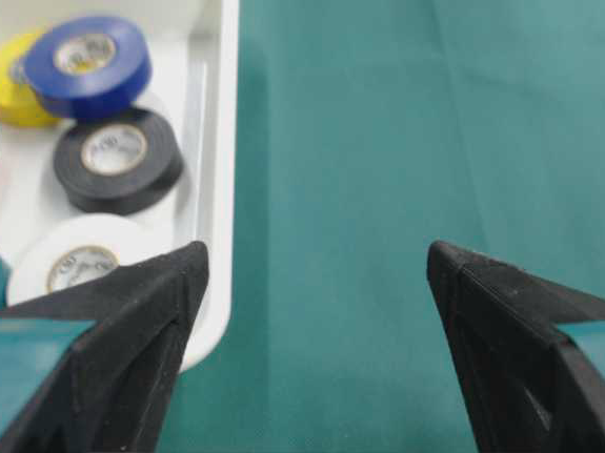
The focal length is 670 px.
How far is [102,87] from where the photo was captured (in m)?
0.384

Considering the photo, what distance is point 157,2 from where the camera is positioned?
0.454m

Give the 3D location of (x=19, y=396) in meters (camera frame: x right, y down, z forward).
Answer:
(-0.039, 0.023, 0.091)

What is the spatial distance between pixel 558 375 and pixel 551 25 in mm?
410

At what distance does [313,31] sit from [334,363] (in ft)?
0.804

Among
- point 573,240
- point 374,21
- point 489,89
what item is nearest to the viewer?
point 573,240

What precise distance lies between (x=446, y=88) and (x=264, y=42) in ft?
0.422

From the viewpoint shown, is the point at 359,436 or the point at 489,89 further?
the point at 489,89

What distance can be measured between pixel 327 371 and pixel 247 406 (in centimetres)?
4.1

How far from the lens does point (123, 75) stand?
0.391 metres

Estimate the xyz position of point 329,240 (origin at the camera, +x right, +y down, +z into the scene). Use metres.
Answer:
(0.015, 0.007, 0.361)

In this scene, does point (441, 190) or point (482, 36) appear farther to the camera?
point (482, 36)

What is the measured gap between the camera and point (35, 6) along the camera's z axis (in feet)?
1.495

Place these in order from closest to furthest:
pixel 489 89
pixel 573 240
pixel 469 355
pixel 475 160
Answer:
pixel 469 355 → pixel 573 240 → pixel 475 160 → pixel 489 89

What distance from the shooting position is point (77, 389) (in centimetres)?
10.1

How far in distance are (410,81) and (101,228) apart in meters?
0.212

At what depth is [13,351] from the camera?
9.5 cm

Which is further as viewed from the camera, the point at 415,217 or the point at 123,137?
the point at 123,137

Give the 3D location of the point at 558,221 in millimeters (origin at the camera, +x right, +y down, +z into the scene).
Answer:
(136, -3, 357)

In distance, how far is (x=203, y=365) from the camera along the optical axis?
324 millimetres

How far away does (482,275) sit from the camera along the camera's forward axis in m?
0.127

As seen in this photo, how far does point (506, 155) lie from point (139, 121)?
0.214 m

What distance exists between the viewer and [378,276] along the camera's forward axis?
0.346 metres
